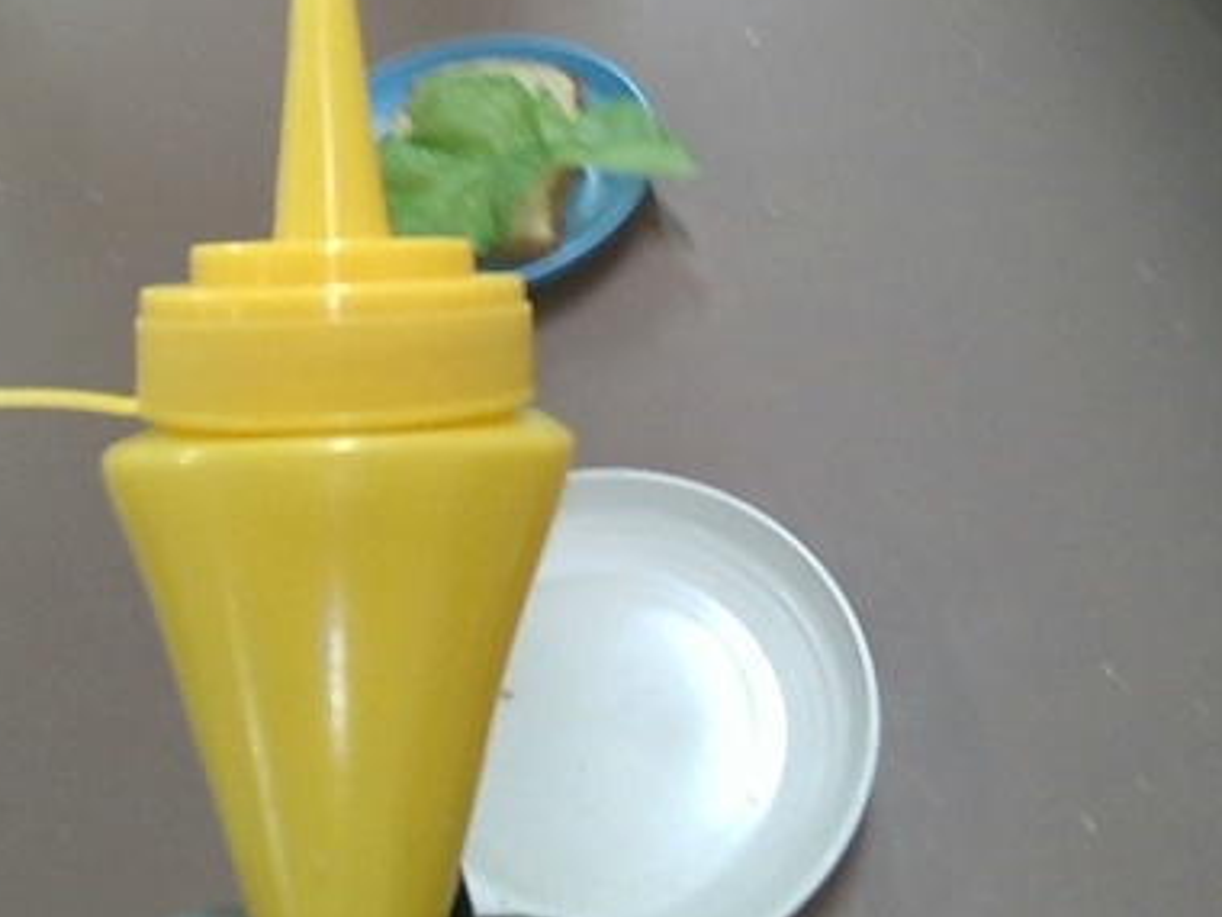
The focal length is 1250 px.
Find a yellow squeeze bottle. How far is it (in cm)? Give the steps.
Location: (339, 490)
Edges: (120, 517), (519, 608)
Apparent size = sqrt((519 - 120)**2 + (608 - 517)**2) = 409 px
Physical size ~ 3.8 cm
Distance from the camera = focal length * physical size / apparent size = 1250 * 3.8 / 409 = 11.6 cm
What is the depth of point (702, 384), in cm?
55.4
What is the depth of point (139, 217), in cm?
70.3
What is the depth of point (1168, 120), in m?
0.60
